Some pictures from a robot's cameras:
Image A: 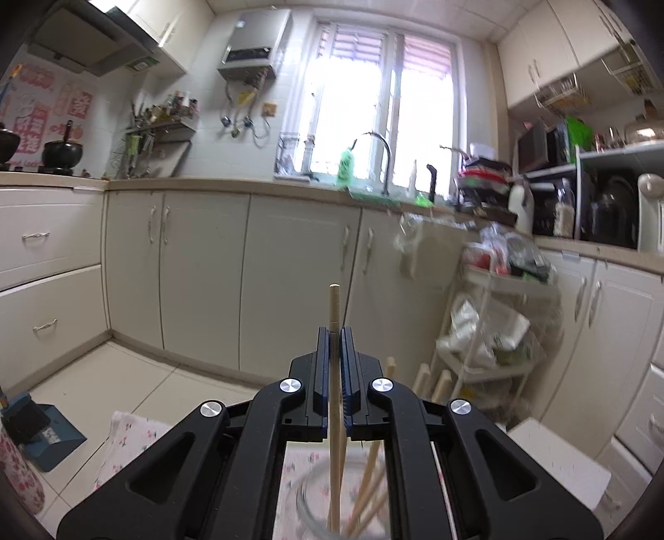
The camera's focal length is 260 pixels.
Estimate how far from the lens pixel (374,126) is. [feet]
roughly 4.6 ft
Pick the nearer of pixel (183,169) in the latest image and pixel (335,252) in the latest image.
pixel (335,252) in the latest image
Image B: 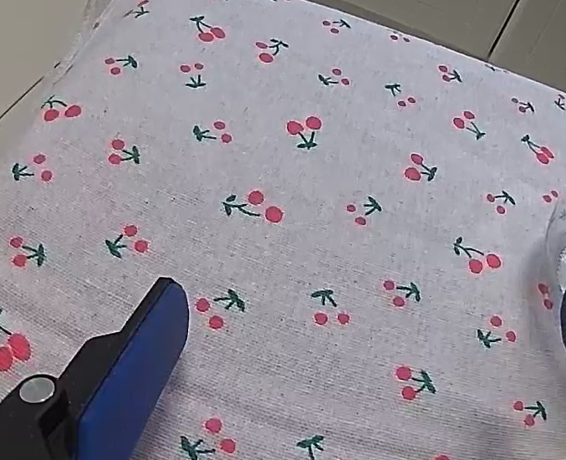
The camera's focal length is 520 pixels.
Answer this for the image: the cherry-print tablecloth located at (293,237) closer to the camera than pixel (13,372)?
no
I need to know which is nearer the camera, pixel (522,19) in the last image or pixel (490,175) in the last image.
pixel (490,175) in the last image
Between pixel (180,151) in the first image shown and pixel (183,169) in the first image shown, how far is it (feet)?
roughly 0.4 ft
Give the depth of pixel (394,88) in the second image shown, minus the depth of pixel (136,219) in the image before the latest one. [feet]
-1.9 ft
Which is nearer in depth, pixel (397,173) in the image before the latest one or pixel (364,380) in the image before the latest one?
pixel (364,380) in the image before the latest one
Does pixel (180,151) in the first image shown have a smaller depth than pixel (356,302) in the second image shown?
no
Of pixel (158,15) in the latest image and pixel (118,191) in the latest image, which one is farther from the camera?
pixel (158,15) in the latest image
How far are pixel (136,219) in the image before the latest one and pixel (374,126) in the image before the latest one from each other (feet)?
roughly 4.6 ft
